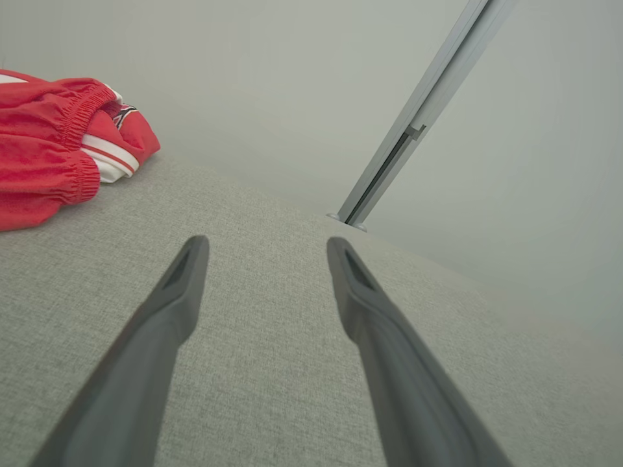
the point at (142, 342) distance from viewpoint (m)	0.065
the point at (438, 325) z distance from camera (m)	0.342
far object the point at (185, 102) vs the point at (263, 265)	point at (185, 102)
the point at (410, 120) observed depth (m)	0.676
the point at (619, 346) distance from viewpoint (m)	1.020
the point at (594, 411) z-depth (m)	0.350
Euclidean distance the point at (185, 102) to the point at (142, 342) (m)	0.684
